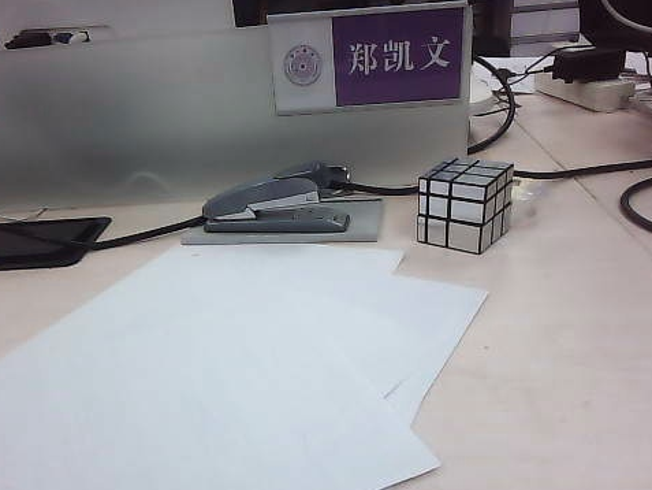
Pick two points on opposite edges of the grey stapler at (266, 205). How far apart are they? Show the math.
Real size ~ 10.8 cm
Edge pixels: (205, 205), (321, 205)
Size in pixels = 321 - 205 = 116 px
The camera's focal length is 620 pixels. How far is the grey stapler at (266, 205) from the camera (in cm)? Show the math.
Distance = focal length * real size / size in pixels = 620 * 10.8 / 116 = 57.7 cm
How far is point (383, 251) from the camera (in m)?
0.523
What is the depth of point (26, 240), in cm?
60.2
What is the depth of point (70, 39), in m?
0.742
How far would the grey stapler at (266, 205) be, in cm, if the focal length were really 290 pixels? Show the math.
Distance = focal length * real size / size in pixels = 290 * 10.8 / 116 = 27.0 cm
